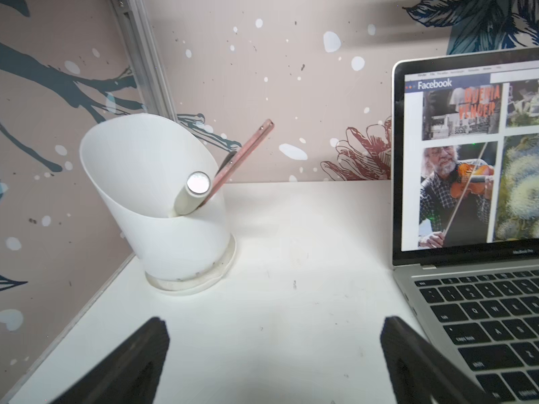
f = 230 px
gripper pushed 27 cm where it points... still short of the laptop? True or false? false
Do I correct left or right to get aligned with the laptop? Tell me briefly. Easy: right.
